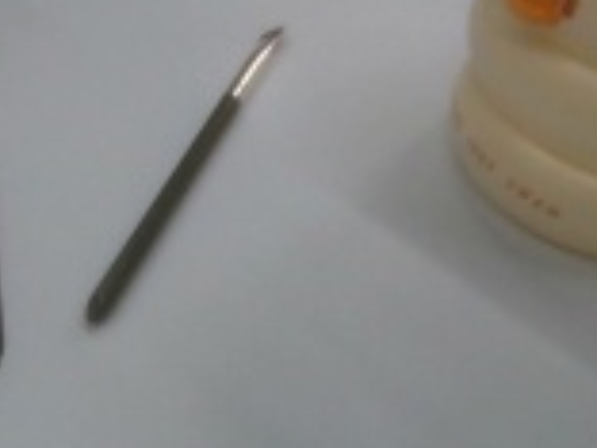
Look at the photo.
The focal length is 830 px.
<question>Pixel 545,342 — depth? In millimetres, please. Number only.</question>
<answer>241</answer>
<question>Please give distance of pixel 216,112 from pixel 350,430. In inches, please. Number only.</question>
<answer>5.0</answer>
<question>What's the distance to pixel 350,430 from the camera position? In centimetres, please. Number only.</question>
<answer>22.0</answer>
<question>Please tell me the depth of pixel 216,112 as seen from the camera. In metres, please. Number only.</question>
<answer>0.296</answer>
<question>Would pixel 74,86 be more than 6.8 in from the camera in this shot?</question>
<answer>Yes.</answer>
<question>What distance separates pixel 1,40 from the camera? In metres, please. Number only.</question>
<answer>0.324</answer>
